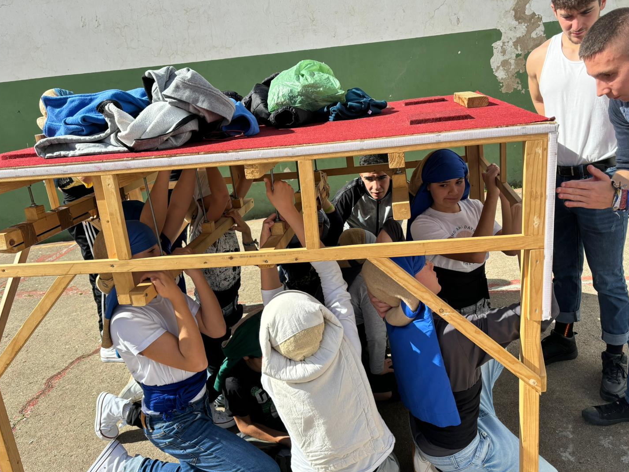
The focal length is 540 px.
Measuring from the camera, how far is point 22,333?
7.38ft

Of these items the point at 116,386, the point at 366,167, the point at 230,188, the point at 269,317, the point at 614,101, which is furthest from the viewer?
the point at 230,188

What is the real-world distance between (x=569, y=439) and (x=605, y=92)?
171 centimetres

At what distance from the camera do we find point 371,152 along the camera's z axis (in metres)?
1.83

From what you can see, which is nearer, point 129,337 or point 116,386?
point 129,337

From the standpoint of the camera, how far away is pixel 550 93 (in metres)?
3.04

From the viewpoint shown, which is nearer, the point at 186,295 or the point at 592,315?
the point at 186,295

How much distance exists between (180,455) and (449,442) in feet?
3.98

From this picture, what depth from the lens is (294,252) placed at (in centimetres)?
201

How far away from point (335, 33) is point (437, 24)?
3.92ft

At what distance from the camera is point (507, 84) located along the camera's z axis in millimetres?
6430

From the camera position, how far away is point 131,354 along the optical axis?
2343 mm

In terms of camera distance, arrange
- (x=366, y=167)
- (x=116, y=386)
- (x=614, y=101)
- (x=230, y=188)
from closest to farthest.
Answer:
(x=614, y=101)
(x=366, y=167)
(x=116, y=386)
(x=230, y=188)

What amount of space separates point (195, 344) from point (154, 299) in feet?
1.11

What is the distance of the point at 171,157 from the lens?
189 cm

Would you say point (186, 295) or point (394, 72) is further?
point (394, 72)

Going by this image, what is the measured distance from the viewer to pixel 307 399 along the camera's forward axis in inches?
79.0

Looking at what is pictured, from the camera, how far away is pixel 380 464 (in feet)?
7.24

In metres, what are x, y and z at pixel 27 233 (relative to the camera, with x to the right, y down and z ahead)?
(-1.21, -0.01, 2.29)

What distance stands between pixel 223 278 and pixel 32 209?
45.7 inches

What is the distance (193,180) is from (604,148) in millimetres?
2247

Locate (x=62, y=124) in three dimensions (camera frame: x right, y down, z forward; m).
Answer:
(-1.02, -0.45, 2.19)

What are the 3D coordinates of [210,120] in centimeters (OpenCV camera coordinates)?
(-41, -46, 213)
